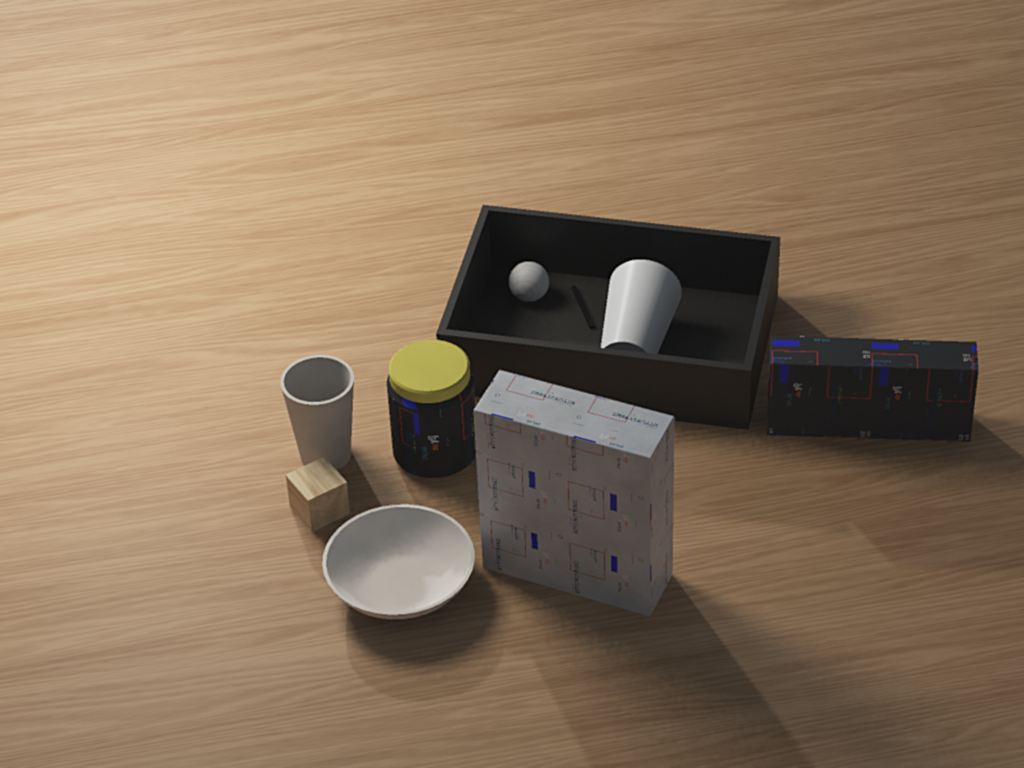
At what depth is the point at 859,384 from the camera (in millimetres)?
2368

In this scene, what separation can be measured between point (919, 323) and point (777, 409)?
0.726ft

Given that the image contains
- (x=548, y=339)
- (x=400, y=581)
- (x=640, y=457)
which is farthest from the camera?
(x=548, y=339)

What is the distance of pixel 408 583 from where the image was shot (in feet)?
7.511

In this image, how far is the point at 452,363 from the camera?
7.695ft

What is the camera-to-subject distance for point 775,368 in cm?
236.3

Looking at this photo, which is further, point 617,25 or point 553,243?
point 617,25

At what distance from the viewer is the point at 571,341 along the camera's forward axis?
252.6 cm

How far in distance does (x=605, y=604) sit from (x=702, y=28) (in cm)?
89.7

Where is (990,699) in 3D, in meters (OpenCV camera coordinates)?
(0.404, 0.267, 2.172)

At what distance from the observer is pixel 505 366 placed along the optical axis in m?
2.440

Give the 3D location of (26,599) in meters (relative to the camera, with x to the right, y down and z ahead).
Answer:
(-0.434, 0.193, 2.296)

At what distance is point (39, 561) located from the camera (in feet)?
7.647

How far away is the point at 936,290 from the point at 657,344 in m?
0.312

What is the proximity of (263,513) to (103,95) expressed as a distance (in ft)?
2.307

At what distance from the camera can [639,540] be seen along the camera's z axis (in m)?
2.196
